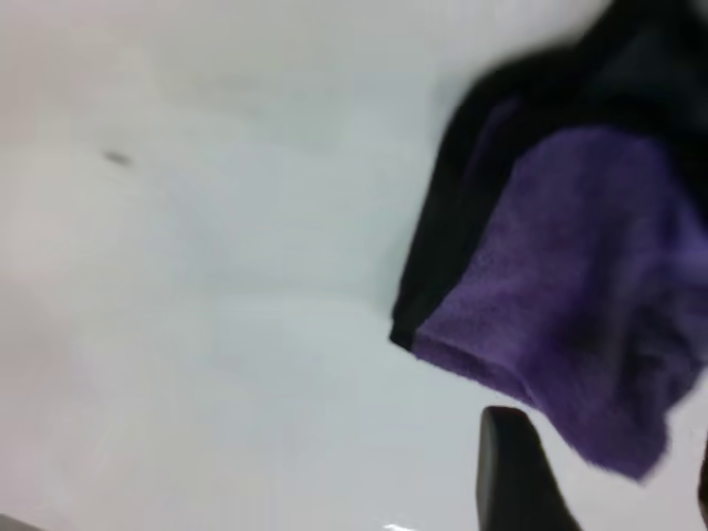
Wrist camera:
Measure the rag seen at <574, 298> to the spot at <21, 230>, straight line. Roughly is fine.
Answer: 21 cm
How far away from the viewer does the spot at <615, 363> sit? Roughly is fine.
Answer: 22 cm
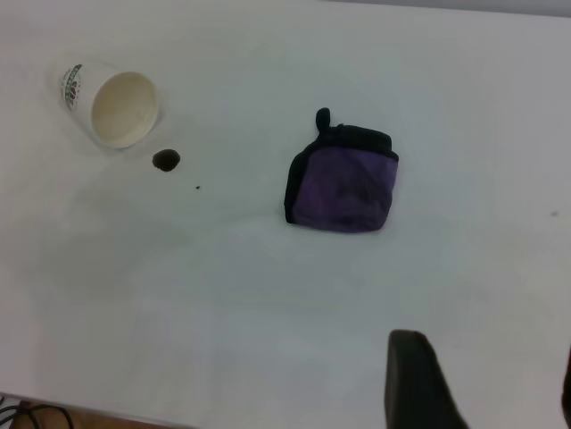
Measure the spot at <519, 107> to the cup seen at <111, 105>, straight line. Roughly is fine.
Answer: 46 cm
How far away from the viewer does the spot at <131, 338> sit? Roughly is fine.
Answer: 50 cm
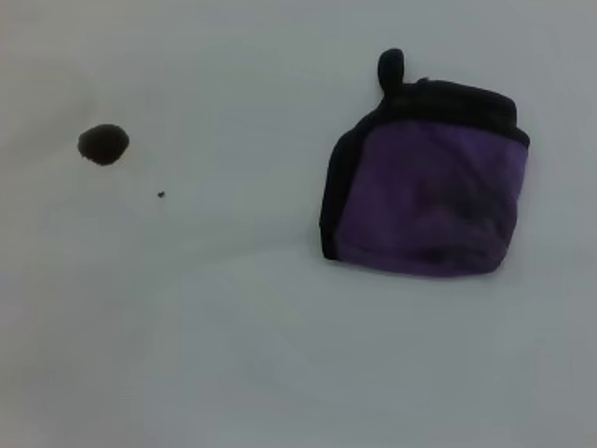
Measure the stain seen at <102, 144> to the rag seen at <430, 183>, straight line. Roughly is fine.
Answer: 20 cm
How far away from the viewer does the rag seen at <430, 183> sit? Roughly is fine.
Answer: 56 cm
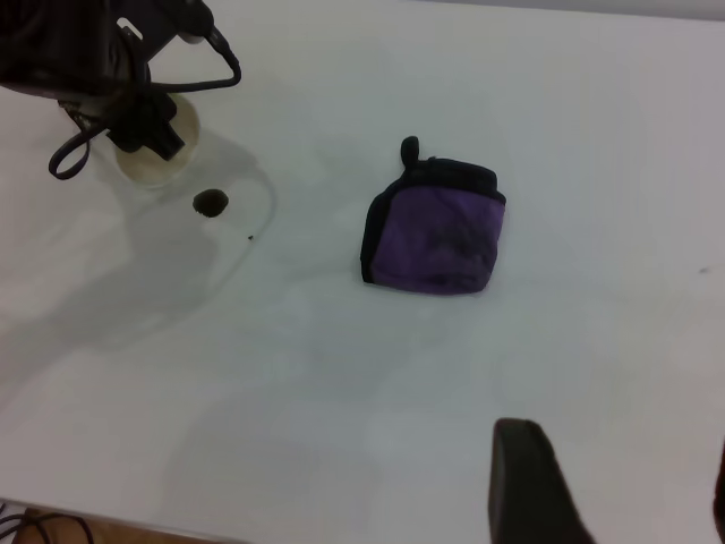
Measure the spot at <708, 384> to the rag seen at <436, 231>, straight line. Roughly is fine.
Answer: 23 cm
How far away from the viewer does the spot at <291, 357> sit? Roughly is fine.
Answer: 52 cm
